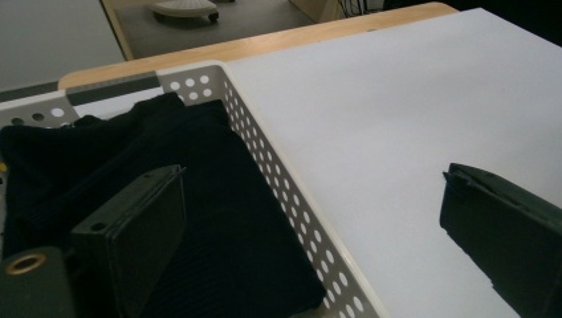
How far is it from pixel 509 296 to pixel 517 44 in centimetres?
61.3

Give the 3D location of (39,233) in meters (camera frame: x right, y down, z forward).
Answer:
(-0.174, 0.054, 0.205)

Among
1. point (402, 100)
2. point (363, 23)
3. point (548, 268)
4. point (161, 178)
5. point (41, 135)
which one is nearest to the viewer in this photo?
point (548, 268)

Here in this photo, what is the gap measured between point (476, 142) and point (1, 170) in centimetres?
47.2

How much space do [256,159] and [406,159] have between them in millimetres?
174

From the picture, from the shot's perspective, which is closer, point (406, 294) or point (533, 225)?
point (533, 225)

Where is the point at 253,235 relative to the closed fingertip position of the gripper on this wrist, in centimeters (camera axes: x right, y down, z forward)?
(-3.0, 5.0, 10.5)

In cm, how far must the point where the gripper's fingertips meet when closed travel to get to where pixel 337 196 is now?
18.4

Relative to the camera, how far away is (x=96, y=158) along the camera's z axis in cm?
24.4

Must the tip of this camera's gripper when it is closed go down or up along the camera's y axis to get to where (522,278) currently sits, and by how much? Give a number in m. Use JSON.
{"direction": "down", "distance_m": 0.021}

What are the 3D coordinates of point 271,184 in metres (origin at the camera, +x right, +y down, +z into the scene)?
(-0.009, 0.022, 0.247)

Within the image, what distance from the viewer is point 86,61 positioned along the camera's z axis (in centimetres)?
125.0

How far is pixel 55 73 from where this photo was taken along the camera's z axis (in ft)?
3.997

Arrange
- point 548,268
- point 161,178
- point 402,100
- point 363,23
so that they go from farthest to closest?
point 363,23 → point 402,100 → point 161,178 → point 548,268

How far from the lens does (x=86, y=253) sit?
0.060 m

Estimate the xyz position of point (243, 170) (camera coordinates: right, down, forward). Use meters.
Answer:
(-0.034, 0.010, 0.260)

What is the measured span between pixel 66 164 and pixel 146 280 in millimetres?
218

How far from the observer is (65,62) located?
1212 millimetres

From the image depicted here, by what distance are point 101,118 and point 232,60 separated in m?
0.248

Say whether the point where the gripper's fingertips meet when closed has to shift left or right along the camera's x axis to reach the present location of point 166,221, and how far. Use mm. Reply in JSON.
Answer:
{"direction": "left", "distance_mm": 43}

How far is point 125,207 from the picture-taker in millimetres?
69

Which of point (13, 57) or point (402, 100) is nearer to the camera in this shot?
point (402, 100)

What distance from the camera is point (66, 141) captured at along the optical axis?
9.18 inches

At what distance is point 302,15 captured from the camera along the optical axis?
188.8cm

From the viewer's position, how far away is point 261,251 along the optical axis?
21.3cm

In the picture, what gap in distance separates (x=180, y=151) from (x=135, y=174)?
0.041 metres
